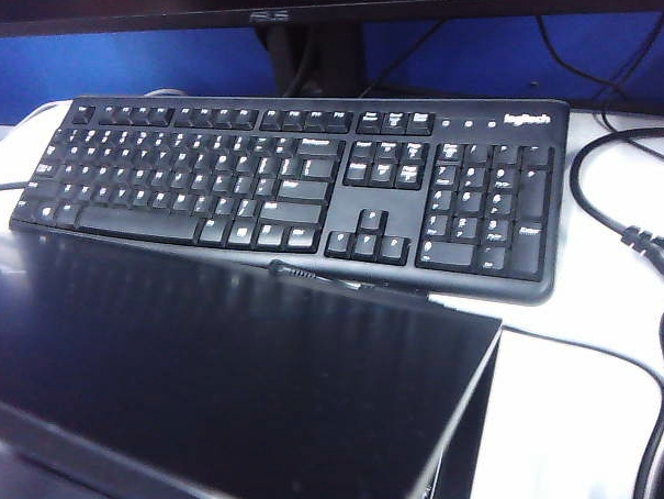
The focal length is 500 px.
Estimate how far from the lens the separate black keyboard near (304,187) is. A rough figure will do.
371mm.
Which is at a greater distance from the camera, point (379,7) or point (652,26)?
Point (652,26).
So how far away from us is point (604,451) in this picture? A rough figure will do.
236mm.
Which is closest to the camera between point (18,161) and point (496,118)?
Point (496,118).
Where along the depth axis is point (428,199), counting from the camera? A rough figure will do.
340mm.
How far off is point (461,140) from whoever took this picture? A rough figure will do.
355mm.
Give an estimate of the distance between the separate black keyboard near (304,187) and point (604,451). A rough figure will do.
247mm.
